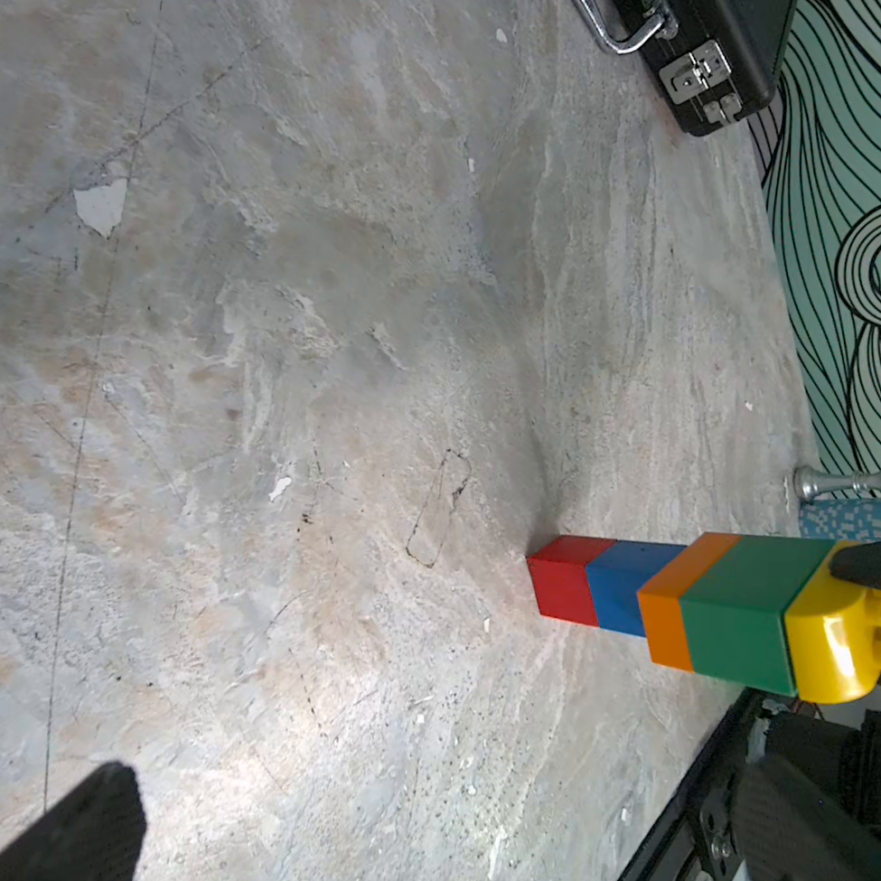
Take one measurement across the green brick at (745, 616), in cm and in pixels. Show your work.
Actual size: about 5.9 cm
Edge pixels: (730, 681), (765, 537)
Size in pixels = sqrt((765 - 730)^2 + (681 - 537)^2) = 148 px
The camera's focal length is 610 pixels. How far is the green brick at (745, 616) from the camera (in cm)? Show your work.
Distance = focal length * actual size / size in pixels = 610 * 5.9 / 148 = 24.3 cm
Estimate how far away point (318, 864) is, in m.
0.25
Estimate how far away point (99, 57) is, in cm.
21.6
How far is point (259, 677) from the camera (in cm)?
23.6
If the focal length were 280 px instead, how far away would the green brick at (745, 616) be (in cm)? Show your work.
Distance = focal length * actual size / size in pixels = 280 * 5.9 / 148 = 11.2 cm
